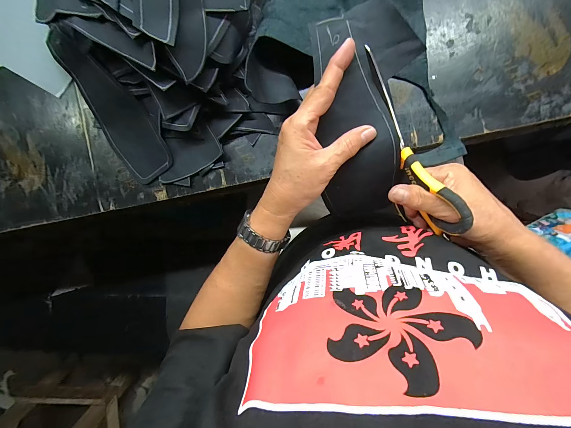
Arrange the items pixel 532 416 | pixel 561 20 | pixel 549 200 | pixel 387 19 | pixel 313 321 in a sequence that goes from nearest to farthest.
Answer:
pixel 532 416 < pixel 313 321 < pixel 387 19 < pixel 561 20 < pixel 549 200

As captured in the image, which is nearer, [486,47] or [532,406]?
[532,406]

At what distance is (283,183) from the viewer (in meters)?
0.24

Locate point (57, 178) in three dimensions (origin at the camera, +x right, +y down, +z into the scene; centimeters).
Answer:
(-31.3, -4.9, 35.1)

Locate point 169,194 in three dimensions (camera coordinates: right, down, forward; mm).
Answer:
(-155, -27, 343)

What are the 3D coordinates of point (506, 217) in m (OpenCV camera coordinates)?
(0.199, 0.003, 0.230)

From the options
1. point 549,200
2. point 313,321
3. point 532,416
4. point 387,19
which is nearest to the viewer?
point 532,416

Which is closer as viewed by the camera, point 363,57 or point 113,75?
point 363,57

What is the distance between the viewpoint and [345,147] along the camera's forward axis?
0.23 metres

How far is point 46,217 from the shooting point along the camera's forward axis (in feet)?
1.18

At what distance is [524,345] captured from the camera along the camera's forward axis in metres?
0.15

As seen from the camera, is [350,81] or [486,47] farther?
[486,47]

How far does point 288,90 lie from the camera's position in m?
0.28

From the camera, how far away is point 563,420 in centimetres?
11.8

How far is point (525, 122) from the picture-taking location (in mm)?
288

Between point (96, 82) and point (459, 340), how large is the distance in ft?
1.40

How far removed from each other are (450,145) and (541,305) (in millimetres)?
180

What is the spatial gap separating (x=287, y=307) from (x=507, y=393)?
5.36 inches

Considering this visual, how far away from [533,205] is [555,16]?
36.83 inches

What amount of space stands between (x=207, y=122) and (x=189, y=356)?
0.25 m

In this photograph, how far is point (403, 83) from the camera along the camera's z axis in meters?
0.30

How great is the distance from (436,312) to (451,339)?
19mm

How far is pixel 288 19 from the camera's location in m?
0.27
